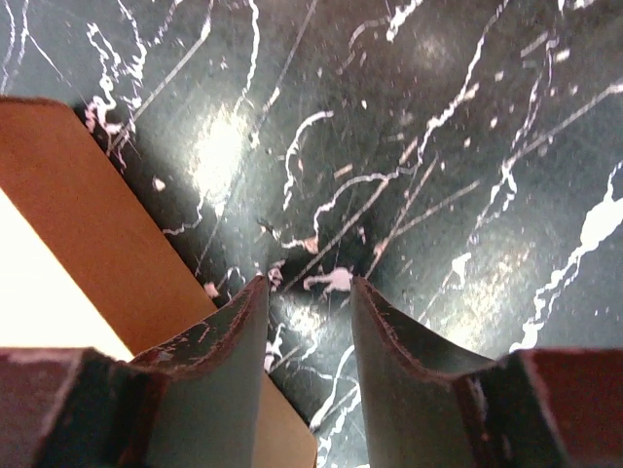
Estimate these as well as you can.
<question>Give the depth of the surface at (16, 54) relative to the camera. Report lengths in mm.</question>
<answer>Close to 148 millimetres.</answer>
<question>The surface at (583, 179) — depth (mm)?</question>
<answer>Depth: 131 millimetres.</answer>
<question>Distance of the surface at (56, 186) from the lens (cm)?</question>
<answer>The surface at (56, 186) sits about 12.3 centimetres away.</answer>
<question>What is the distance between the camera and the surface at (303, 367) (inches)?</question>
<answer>Looks like 6.6 inches.</answer>
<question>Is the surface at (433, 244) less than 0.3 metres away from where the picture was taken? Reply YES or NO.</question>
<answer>YES</answer>
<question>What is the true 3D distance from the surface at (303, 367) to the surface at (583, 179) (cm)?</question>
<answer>Looks like 13.1 centimetres.</answer>
